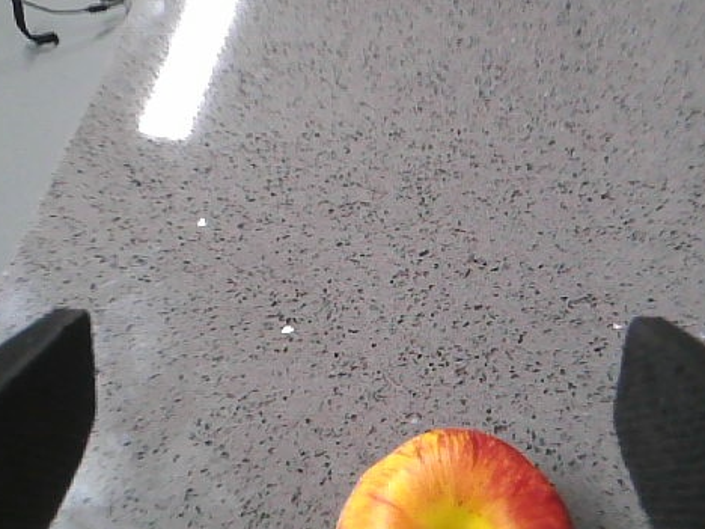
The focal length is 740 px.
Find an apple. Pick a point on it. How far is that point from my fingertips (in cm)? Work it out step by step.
Where the fingertips would meet: at (363, 367), depth ≈ 12.0 cm
Apple: at (457, 507), depth ≈ 20.9 cm
Ahead = object depth - fingertip depth = 20.9 - 12.0 = 8.9 cm
Right of the fingertips ≈ 2.6 cm
Down from the fingertips ≈ 6.1 cm
Total distance = √(ahead² + right² + down²) = √(8.9² + 2.6² + 6.1²) = 11.1 cm
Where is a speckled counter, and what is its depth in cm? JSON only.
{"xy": [485, 71], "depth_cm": 39.0}
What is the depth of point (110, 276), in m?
0.344
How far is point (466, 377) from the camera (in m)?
0.296
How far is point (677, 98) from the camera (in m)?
0.375
